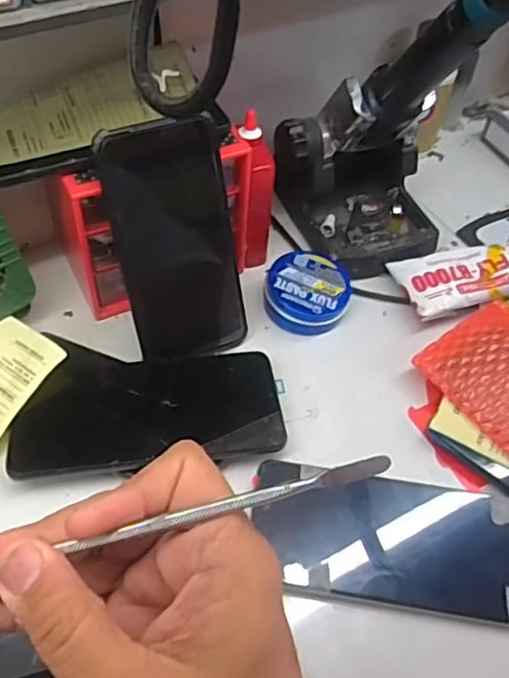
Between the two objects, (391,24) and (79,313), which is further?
(391,24)

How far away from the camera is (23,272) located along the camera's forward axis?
42.6 centimetres

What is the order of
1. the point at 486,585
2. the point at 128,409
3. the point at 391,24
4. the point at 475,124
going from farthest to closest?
the point at 475,124 > the point at 391,24 > the point at 128,409 > the point at 486,585

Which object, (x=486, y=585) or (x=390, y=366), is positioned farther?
(x=390, y=366)

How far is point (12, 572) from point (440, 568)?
0.246 metres

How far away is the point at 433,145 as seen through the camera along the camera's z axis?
630 millimetres

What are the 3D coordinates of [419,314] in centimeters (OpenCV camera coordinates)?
(12.2, -1.9, 47.5)

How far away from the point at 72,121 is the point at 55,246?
14.4 centimetres

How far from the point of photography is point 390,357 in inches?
18.43

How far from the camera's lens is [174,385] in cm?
41.9

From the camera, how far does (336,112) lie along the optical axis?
18.12 inches

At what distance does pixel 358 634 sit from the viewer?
353 mm

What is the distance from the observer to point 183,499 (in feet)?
0.757

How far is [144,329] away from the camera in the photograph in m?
0.423

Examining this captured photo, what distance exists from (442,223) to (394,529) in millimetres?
294

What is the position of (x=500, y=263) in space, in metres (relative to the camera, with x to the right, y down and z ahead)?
(0.188, -0.058, 0.489)

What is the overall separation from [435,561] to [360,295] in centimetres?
20.7

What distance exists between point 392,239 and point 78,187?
0.251 metres

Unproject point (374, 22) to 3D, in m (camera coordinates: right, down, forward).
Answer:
(0.106, -0.279, 0.552)

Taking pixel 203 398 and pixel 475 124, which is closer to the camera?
pixel 203 398

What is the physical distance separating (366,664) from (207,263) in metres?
0.251

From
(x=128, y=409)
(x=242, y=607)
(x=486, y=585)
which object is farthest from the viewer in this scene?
(x=128, y=409)

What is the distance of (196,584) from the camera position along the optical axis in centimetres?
21.6
